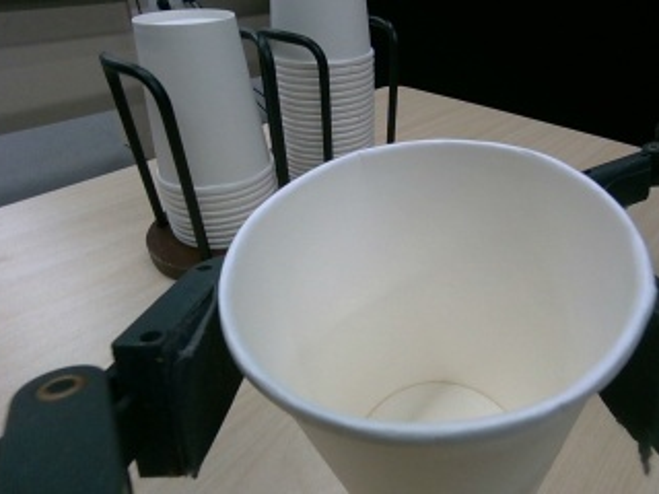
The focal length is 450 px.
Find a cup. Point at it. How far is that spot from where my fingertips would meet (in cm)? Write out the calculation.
Where the fingertips would meet: pixel (414, 277), depth ≈ 11.4 cm
Cup: pixel (439, 283), depth ≈ 11.0 cm
Forward = object depth - fingertip depth = 11.0 - 11.4 = -0.4 cm
Right of the fingertips ≈ 0.6 cm
Down from the fingertips ≈ 0.1 cm
Total distance = √(forward² + right² + down²) = √((-0.4)² + 0.6² + 0.1²) = 0.7 cm
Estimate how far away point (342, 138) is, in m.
0.33
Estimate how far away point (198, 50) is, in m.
0.23
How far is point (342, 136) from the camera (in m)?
0.33
